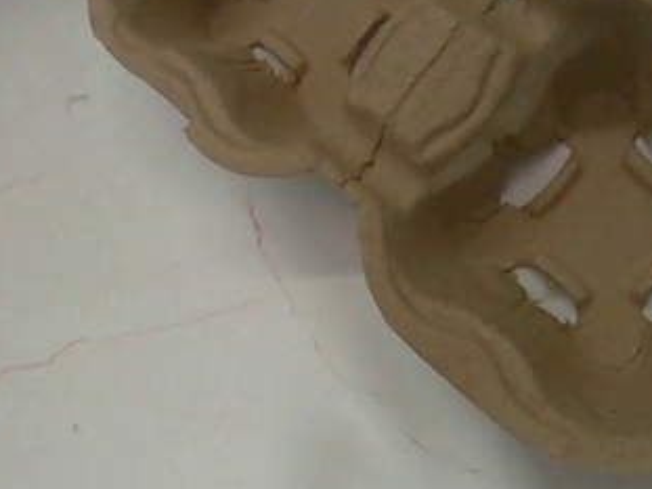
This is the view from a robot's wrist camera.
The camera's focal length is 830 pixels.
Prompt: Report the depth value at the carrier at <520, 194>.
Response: 24.4 centimetres

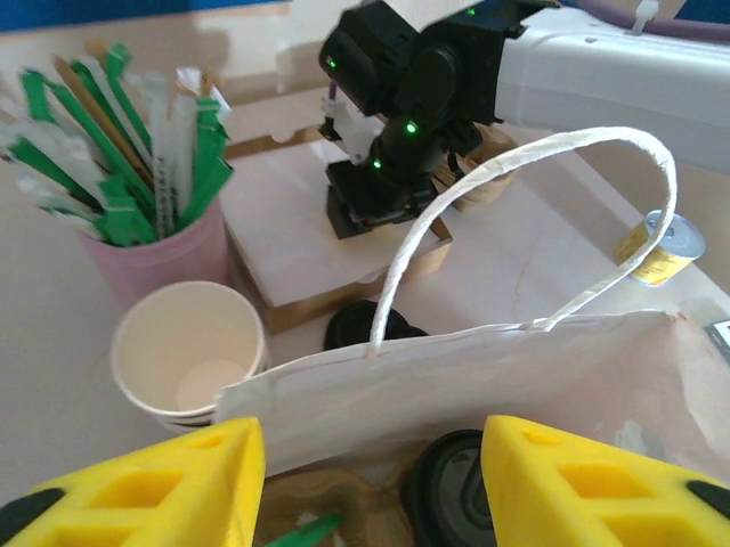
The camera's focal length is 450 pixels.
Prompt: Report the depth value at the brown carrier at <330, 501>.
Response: 34.4 centimetres

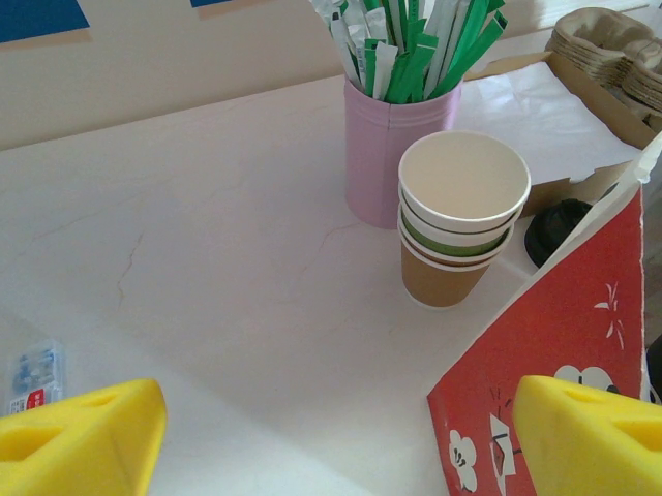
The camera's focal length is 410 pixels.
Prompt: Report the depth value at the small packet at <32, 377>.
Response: 34.5 centimetres

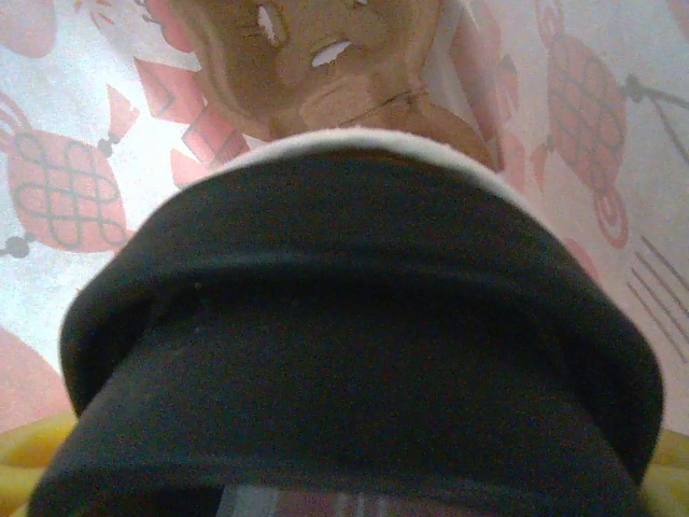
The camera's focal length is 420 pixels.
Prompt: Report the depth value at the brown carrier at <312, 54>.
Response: 21.4 centimetres

